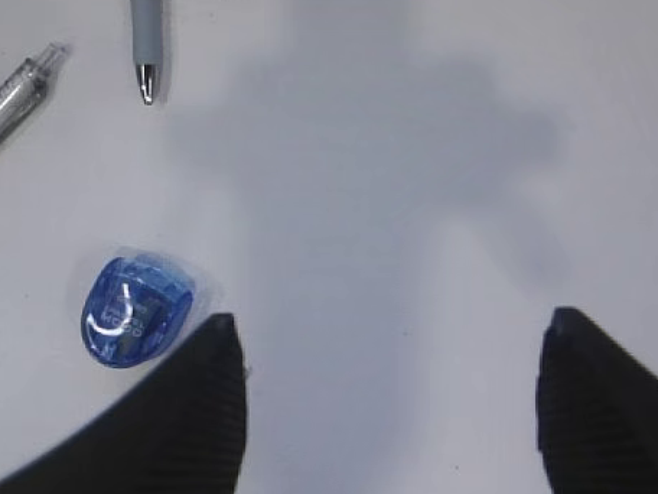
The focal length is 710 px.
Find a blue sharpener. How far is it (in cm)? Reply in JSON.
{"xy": [139, 309], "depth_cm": 28.3}
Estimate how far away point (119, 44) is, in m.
0.312
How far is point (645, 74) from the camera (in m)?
0.301
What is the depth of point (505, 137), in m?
0.301
